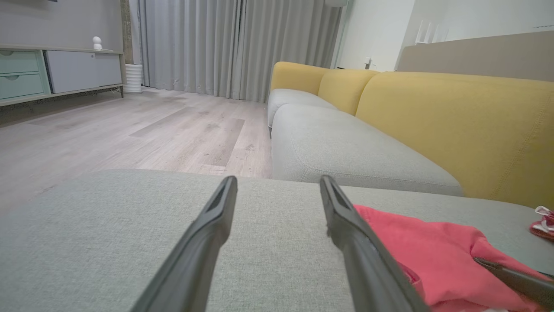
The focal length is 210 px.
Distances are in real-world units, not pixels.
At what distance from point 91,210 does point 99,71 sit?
2.491 m

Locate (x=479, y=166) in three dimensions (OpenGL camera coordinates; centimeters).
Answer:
(64.7, -0.3, -64.7)

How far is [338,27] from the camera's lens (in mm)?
3232

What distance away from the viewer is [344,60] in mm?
2855

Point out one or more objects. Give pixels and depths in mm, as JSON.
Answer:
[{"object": "garment", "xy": [432, 255], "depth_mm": 223}, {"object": "yellow-backed sofa", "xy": [454, 117], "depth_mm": 763}]

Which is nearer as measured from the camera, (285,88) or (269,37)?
(285,88)

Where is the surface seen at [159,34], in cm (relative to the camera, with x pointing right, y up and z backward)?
(-176.7, 198.8, -312.4)

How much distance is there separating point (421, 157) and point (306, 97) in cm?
146.5

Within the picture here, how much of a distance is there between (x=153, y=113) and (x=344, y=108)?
5.893 ft

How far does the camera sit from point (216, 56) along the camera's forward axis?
329.9cm

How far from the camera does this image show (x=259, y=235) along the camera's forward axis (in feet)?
0.828

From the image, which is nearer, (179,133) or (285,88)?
(179,133)

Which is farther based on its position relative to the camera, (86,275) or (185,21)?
(185,21)

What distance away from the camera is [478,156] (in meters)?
0.656

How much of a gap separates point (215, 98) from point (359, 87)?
2.396m

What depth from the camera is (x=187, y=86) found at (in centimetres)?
345.1

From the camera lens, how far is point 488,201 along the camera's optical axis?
0.485 metres

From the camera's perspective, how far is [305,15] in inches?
123.41
